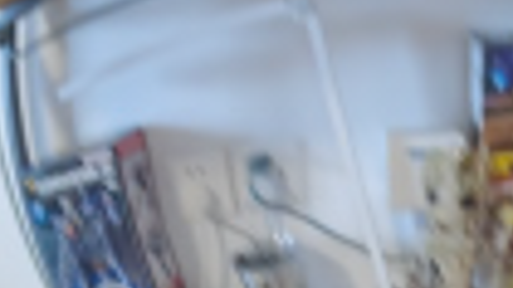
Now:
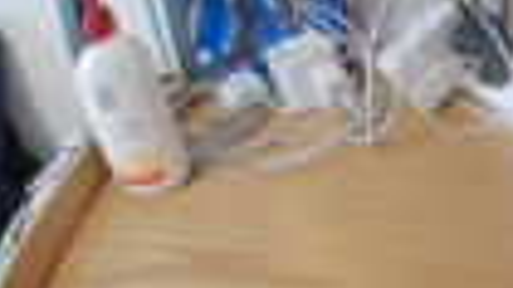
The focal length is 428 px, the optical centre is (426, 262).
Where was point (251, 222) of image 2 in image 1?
out of view
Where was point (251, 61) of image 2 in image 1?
out of view
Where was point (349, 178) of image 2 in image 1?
out of view
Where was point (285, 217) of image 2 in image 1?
out of view
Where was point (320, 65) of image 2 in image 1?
out of view
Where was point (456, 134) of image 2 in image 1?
out of view
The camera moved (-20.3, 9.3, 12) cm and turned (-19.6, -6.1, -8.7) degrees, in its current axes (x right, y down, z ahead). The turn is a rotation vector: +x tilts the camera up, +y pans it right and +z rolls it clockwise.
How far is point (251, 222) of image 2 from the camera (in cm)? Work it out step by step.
In image 1: out of view, so can't triangulate
Estimated depth ≈ 29.9 cm
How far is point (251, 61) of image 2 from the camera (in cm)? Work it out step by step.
In image 1: out of view, so can't triangulate
Estimated depth ≈ 41.0 cm
